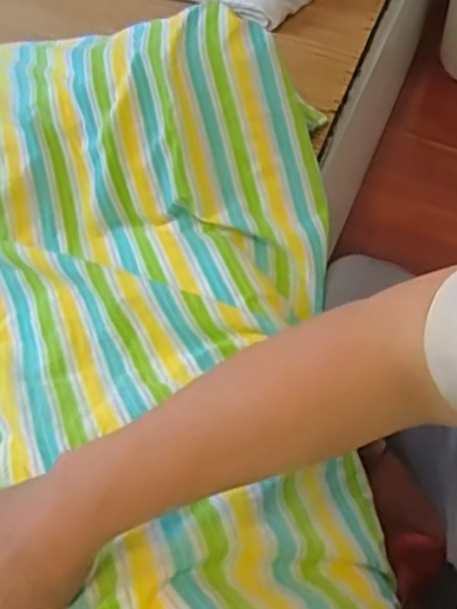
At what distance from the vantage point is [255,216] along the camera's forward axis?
68.3 centimetres

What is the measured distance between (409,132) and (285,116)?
2.094ft

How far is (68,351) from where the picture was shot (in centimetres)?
63.4

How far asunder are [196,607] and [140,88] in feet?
1.565

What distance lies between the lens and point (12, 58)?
773mm

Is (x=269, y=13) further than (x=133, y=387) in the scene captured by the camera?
Yes

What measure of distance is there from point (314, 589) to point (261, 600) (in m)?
0.043

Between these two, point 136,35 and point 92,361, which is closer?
point 92,361

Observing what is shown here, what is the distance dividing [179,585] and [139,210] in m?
0.384

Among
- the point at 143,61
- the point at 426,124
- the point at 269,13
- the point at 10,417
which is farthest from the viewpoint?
the point at 426,124

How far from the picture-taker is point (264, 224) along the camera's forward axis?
2.237 ft

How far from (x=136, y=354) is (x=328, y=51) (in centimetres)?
48.7

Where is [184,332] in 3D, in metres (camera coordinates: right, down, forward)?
(-0.039, 0.022, 0.617)

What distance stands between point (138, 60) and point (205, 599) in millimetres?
506

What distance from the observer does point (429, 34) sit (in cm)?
124.4

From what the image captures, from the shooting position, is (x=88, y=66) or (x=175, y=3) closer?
(x=88, y=66)

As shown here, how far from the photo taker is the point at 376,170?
1241 mm

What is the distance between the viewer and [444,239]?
119.8 centimetres

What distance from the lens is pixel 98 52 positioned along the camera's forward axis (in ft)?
2.420

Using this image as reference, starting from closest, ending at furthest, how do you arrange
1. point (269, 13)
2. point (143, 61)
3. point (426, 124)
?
1. point (143, 61)
2. point (269, 13)
3. point (426, 124)

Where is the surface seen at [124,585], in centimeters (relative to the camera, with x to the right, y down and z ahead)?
(-6.0, 16.1, 42.8)

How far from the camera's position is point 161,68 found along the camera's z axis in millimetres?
678

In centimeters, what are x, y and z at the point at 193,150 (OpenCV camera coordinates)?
(-3.5, -15.9, 68.0)
